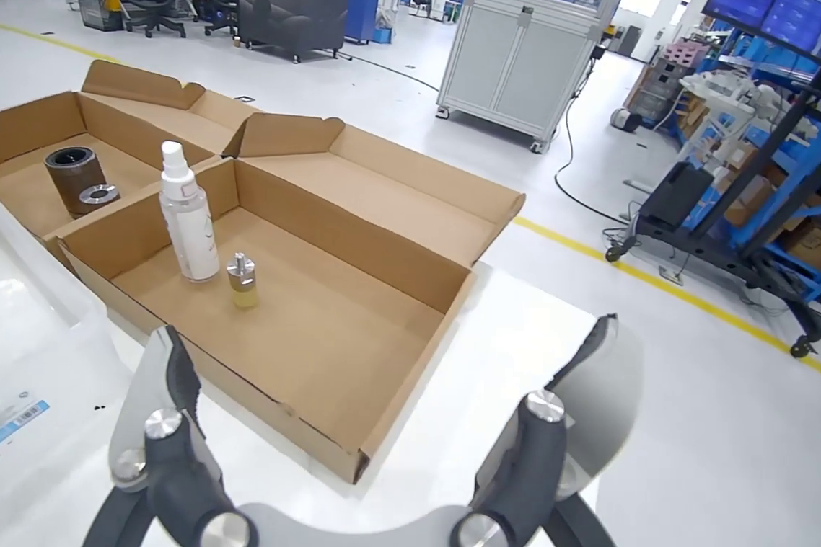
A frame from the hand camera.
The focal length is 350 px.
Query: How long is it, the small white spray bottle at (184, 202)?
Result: 5.4 in
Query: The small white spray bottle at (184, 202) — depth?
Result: 11.6 in
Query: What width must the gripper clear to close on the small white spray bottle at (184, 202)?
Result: 1.5 in
